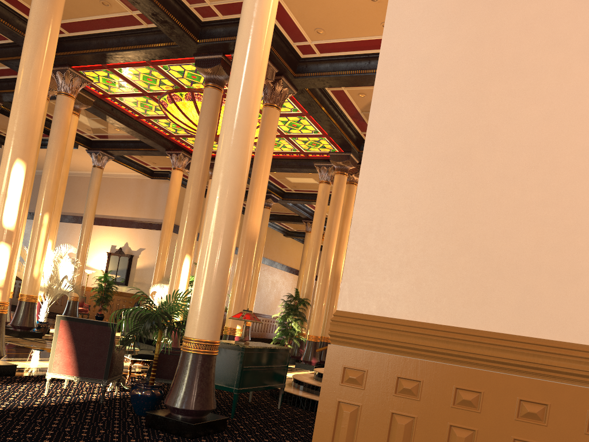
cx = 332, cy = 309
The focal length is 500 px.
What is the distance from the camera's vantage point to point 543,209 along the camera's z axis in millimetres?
2560

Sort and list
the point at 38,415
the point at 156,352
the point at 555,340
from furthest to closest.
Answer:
the point at 156,352
the point at 38,415
the point at 555,340

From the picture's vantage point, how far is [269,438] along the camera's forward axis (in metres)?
5.17

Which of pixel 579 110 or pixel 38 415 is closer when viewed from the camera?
pixel 579 110

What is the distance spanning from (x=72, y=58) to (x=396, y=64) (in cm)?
1017

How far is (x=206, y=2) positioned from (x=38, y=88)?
3365mm

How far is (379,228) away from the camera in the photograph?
2.87 metres

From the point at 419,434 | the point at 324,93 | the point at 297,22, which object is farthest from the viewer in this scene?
the point at 324,93

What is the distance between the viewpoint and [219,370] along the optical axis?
19.6ft

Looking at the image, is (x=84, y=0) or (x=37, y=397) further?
(x=84, y=0)

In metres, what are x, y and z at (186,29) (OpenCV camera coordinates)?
(-2.64, -4.89, 8.70)

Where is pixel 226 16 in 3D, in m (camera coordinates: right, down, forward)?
(-1.90, -5.02, 8.55)

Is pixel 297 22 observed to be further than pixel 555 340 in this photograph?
Yes

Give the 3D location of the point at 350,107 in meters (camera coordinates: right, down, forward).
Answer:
(0.31, -4.60, 11.35)

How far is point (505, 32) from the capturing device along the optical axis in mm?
2713

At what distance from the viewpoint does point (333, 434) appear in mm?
2849

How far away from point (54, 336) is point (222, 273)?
2118 millimetres

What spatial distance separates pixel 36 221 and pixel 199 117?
176 inches

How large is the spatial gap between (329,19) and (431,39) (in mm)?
6273

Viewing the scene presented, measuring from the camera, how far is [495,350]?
8.40ft

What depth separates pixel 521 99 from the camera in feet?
8.70

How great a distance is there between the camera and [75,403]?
5.44 m

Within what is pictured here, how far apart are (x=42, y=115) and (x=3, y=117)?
12257 millimetres
